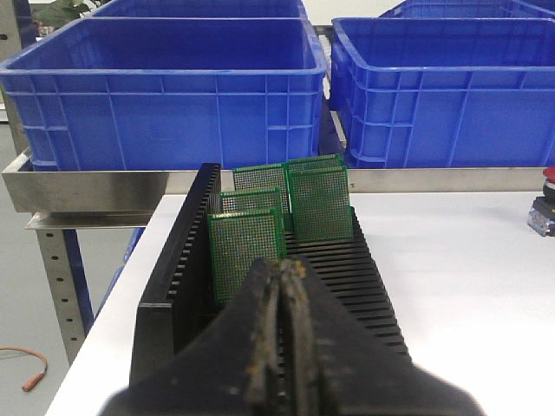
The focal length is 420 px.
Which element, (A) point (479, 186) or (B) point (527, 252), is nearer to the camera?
(B) point (527, 252)

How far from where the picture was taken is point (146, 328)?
0.255m

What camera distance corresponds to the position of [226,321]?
0.085m

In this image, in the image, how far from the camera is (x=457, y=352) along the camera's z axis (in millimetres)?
346

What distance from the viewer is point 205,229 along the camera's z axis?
1.205 ft

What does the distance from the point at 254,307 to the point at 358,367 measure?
0.103ft

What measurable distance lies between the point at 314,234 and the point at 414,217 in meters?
0.181

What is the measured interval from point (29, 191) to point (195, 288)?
0.428m

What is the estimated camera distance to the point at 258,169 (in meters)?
0.473

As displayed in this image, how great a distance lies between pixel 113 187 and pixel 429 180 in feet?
1.516

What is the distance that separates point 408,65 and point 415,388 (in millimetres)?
868

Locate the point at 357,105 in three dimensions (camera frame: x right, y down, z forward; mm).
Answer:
(112, -118, 599)

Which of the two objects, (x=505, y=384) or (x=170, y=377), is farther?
(x=505, y=384)

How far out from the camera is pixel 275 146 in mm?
604

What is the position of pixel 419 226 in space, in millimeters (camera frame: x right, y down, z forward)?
(177, 47, 534)

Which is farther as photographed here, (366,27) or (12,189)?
(366,27)

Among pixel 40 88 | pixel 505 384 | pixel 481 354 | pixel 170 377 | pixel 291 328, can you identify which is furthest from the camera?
pixel 40 88

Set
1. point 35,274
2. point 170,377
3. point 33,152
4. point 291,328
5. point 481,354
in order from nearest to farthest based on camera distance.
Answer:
point 170,377 → point 291,328 → point 481,354 → point 33,152 → point 35,274

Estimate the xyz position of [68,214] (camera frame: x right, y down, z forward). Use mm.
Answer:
(-324, 40, 663)

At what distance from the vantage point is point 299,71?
0.541 metres

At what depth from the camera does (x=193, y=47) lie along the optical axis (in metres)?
0.825

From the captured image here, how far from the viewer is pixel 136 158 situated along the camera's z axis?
608 millimetres

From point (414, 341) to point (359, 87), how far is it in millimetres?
341
